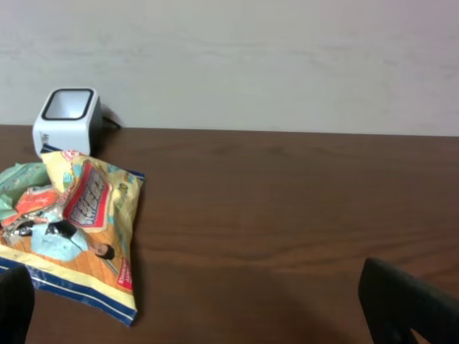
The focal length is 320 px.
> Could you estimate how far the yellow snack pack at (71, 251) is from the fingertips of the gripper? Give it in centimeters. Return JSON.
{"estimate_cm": 18.3}
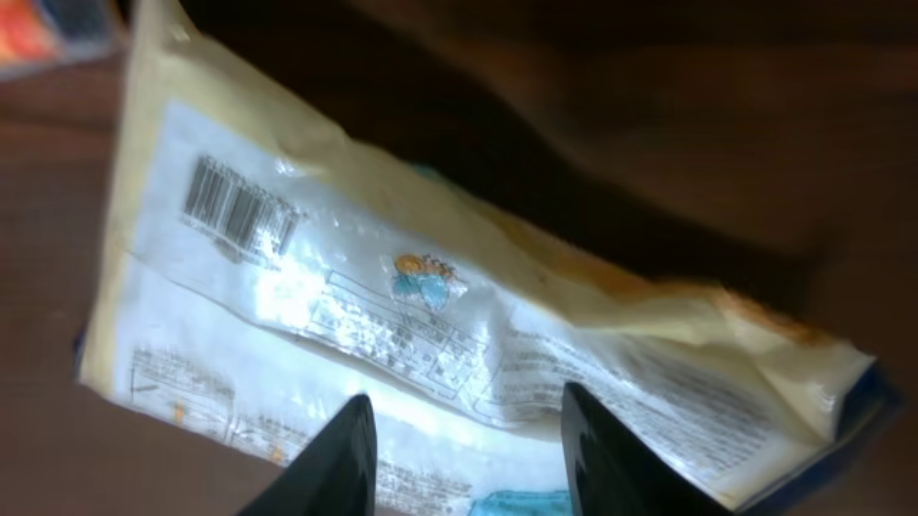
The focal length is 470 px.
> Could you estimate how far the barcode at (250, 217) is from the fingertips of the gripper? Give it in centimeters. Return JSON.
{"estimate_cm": 8.5}
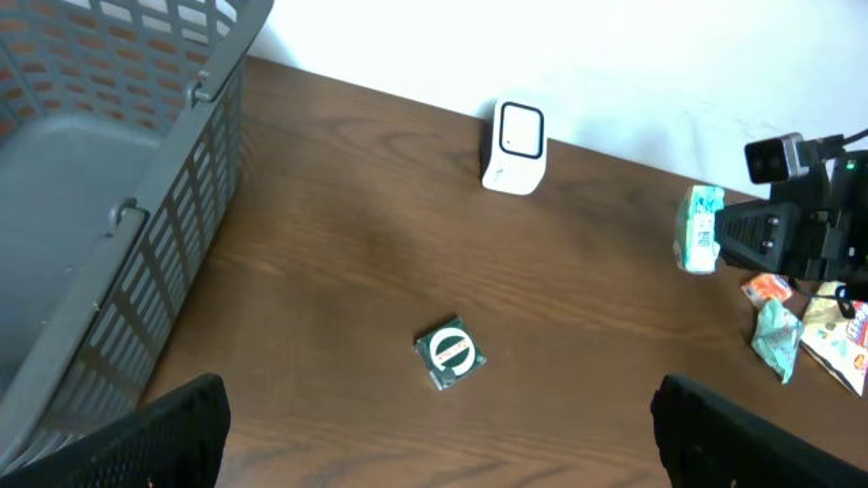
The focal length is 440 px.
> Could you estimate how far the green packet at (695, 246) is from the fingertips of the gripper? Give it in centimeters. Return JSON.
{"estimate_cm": 36.9}
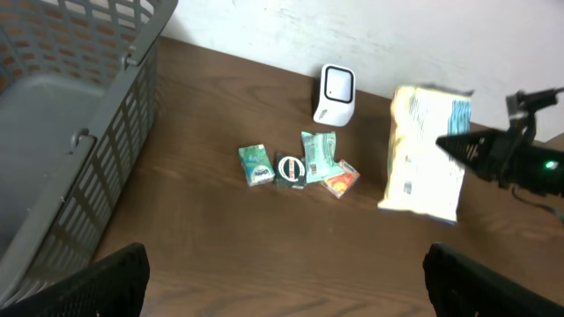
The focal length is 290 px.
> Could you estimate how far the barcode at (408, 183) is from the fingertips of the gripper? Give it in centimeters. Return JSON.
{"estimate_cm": 41.0}
